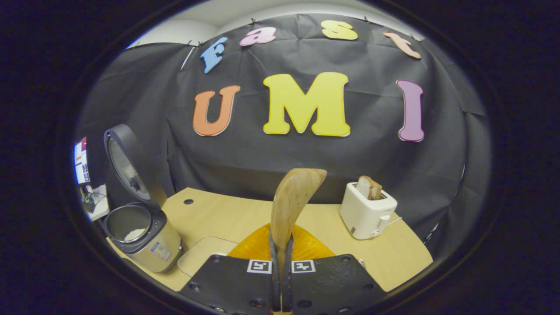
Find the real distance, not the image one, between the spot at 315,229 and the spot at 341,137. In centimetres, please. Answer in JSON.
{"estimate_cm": 40.3}
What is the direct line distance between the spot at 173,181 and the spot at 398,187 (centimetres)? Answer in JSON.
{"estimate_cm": 142.7}
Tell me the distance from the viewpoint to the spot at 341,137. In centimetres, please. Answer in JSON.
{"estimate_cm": 51.5}
